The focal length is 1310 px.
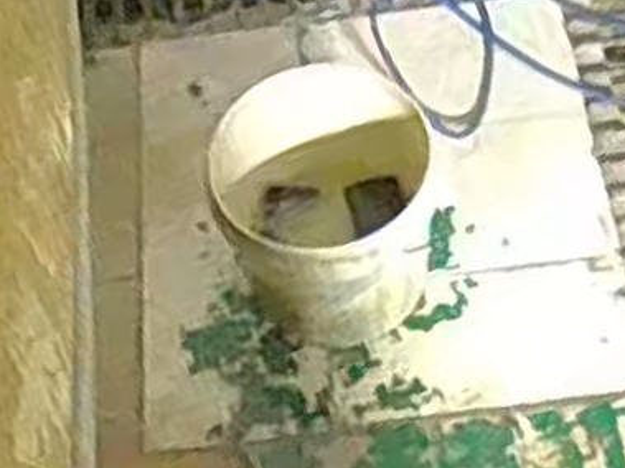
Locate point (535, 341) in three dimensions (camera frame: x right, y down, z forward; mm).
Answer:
(293, 142, 1718)

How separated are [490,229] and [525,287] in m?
0.10

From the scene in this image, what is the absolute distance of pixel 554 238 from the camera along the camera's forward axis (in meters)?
1.78

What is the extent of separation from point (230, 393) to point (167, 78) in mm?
525

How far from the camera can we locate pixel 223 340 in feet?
5.67

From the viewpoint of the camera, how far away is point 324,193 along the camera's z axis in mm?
1725

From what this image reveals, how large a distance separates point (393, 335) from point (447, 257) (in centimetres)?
13.2

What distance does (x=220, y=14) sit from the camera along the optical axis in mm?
2084

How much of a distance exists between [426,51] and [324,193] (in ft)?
1.18

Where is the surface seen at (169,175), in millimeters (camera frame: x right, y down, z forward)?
(-200, -82, 1854)

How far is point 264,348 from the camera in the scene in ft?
5.64

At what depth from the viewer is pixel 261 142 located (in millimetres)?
1699

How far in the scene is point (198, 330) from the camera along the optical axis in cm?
174.7

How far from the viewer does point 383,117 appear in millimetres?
1639

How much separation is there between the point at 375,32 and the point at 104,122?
420mm

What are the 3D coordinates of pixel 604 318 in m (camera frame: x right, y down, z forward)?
(0.391, 0.114, 1.740)

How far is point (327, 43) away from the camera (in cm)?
202.8
